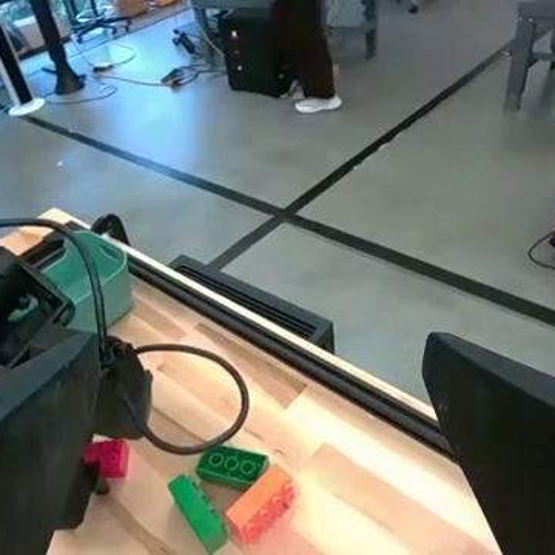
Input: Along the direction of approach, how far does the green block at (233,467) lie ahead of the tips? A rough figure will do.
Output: 28 cm
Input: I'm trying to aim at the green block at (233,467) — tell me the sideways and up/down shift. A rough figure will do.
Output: Left by 0 cm, down by 28 cm
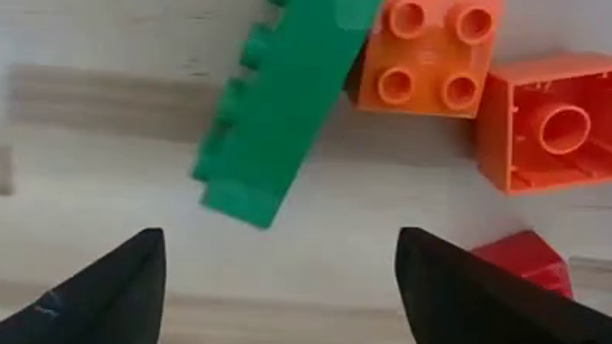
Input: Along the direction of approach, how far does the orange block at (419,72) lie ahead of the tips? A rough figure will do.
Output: 3 cm
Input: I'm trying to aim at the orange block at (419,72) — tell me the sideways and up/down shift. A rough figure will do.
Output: Right by 3 cm, up by 3 cm
